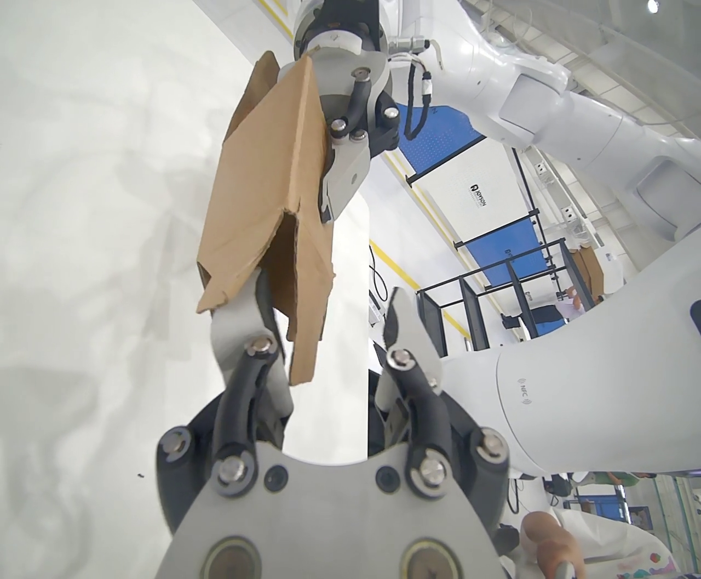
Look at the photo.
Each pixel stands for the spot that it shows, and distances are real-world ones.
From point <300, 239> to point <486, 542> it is 10.3 centimeters.
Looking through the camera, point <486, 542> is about 4.7 centimeters away.
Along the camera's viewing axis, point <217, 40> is 40.6 centimeters out.
